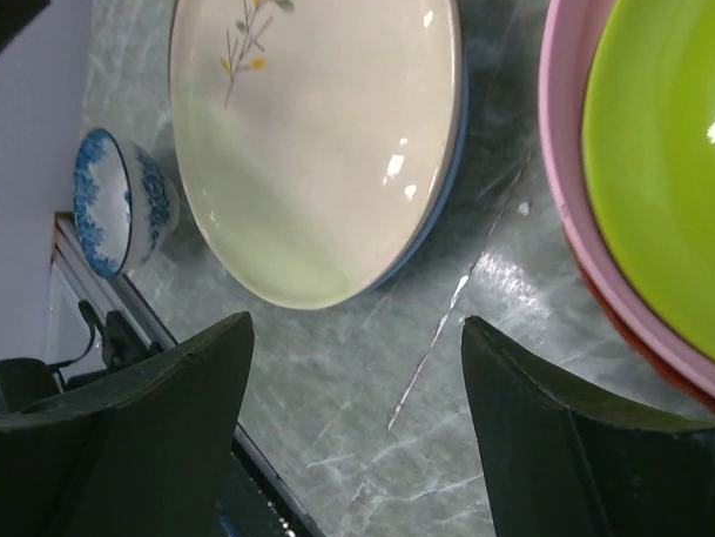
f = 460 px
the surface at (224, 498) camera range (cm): 39
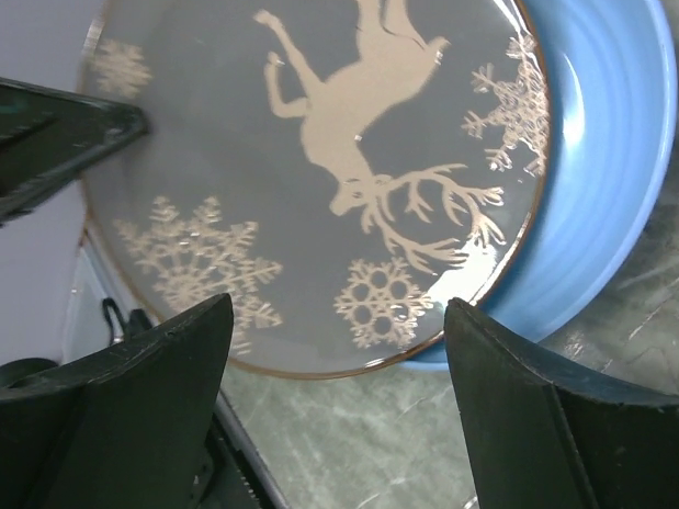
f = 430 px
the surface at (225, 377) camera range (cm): 35
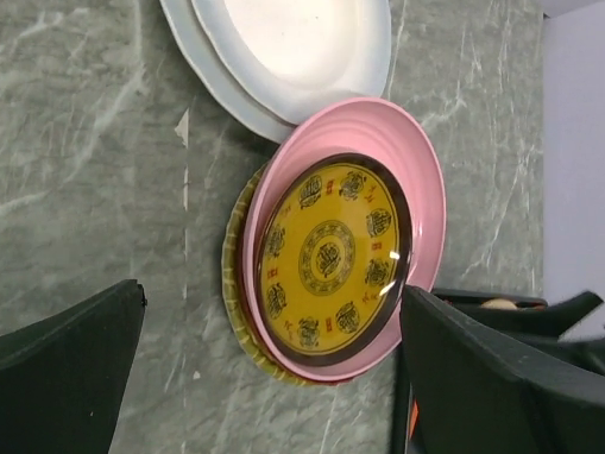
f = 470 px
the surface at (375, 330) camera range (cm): 37
